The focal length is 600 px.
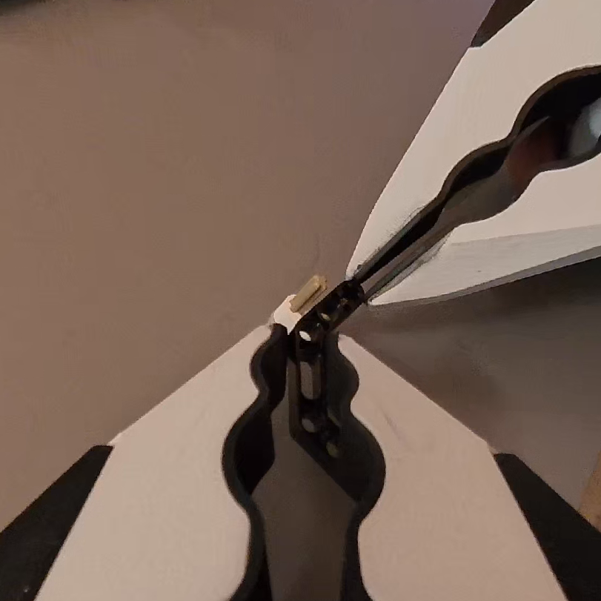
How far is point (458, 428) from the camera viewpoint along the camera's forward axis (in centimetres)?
9.7

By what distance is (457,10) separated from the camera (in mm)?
307

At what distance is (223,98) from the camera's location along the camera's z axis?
21.3 centimetres

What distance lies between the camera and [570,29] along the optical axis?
15.8 cm

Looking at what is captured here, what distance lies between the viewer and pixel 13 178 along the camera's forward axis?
0.17 m

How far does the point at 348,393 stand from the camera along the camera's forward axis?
0.387 ft

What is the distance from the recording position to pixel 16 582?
70 mm

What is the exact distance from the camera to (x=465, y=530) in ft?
0.25

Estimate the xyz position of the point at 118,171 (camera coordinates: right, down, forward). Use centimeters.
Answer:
(-5.1, -3.4, 18.0)

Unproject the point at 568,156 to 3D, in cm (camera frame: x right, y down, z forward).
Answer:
(8.8, -4.4, 20.2)

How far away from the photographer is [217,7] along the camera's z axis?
0.23 metres
